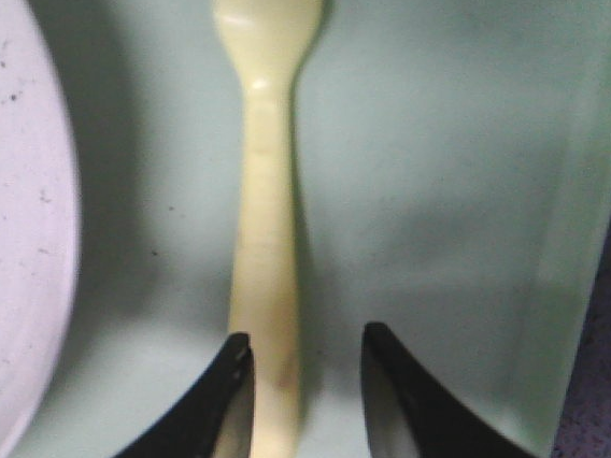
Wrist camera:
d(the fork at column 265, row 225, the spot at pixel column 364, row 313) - 3.7 cm
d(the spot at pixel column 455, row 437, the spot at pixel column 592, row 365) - 9.4 cm
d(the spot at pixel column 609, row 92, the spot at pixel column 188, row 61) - 10.5 cm
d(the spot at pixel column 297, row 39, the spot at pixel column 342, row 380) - 9.1 cm
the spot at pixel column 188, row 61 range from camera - 13.5 cm
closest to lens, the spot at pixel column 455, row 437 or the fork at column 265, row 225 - the spot at pixel column 455, row 437
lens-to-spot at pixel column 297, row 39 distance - 12.8 cm
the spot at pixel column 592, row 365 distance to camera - 14.6 cm
